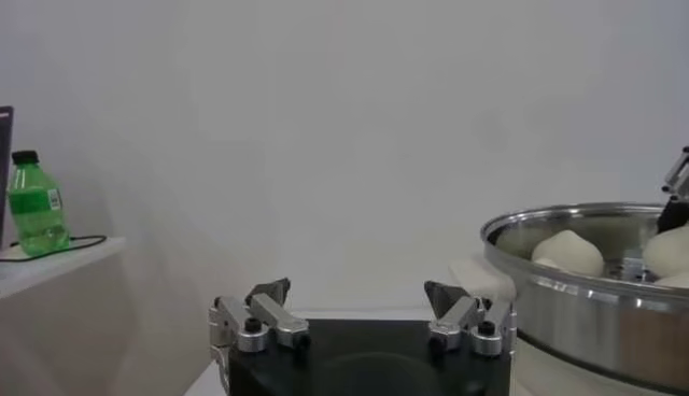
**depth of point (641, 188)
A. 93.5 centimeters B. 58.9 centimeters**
B. 58.9 centimeters

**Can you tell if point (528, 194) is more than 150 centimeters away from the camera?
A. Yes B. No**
B. No

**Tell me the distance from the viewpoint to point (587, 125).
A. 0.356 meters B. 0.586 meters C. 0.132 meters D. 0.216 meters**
B. 0.586 meters

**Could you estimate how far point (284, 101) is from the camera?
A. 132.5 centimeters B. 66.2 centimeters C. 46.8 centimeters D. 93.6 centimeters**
B. 66.2 centimeters

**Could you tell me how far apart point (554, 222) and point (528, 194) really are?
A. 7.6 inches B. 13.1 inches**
A. 7.6 inches

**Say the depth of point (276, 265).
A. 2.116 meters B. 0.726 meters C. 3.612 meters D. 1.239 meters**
B. 0.726 meters

